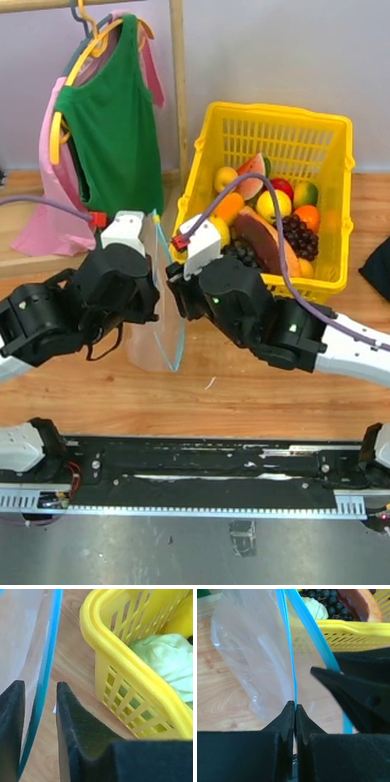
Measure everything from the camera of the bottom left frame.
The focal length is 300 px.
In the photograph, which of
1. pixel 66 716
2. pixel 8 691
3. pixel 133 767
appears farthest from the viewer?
pixel 8 691

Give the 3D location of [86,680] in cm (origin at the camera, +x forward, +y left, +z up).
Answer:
(43.6, 1.5, 0.8)

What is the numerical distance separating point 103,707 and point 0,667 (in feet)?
0.508

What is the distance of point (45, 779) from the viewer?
1.295 feet

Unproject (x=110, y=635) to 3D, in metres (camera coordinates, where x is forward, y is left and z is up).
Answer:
(0.192, -0.009, 0.032)

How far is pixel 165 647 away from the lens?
12.19 inches

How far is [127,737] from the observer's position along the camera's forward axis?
0.424 metres

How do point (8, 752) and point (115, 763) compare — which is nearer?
point (115, 763)

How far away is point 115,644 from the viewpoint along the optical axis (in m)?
0.191

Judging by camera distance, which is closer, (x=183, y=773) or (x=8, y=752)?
(x=183, y=773)

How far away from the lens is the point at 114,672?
0.861 feet

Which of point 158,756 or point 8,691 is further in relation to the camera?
point 8,691

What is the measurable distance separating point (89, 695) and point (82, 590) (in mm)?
168

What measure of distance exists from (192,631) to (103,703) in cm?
15.0

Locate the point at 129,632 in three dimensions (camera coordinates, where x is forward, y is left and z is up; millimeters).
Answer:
(326, -35, 57)

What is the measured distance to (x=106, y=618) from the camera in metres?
0.220

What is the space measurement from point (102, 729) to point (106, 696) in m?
0.273

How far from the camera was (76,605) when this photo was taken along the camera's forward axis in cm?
46.3

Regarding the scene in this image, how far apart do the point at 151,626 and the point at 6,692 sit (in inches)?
11.48

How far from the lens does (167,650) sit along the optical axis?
0.308m

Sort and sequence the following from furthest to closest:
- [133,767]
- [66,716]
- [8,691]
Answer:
[8,691] → [66,716] → [133,767]

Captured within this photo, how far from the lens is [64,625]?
0.453 m

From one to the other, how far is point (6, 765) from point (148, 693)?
113 millimetres
